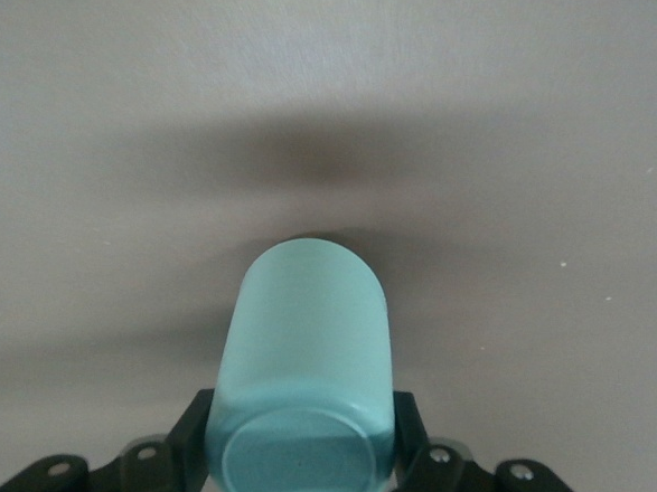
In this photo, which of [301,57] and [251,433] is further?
[301,57]

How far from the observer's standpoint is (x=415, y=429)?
12.6 centimetres

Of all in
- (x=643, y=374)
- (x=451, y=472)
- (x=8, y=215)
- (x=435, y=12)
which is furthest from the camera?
(x=643, y=374)

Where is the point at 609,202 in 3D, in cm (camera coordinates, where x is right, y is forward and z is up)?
(13.0, 19.6, 2.0)

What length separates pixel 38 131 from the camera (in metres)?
0.188

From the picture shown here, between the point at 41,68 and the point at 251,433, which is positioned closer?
the point at 251,433

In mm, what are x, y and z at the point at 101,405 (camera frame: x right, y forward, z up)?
(-123, 234, -87)

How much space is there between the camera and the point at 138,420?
238 mm

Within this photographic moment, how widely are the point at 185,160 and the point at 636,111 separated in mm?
196

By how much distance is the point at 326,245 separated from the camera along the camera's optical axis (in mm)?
195

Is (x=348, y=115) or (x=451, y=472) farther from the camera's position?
(x=348, y=115)

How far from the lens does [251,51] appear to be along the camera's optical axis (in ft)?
0.580

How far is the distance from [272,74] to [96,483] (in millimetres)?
153

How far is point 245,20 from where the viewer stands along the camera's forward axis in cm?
17.3

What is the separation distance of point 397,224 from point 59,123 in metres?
0.153

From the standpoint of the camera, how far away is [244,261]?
0.206m

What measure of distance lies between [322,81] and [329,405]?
0.419ft

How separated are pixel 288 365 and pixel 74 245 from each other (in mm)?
135

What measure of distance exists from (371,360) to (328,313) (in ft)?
0.076

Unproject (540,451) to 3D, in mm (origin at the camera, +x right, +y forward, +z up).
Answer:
(122, 243, -119)

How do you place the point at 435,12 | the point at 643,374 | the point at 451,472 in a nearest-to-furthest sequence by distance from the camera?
1. the point at 451,472
2. the point at 435,12
3. the point at 643,374

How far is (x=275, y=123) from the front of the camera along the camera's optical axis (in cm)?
18.6

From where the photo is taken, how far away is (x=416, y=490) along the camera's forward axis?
0.095m
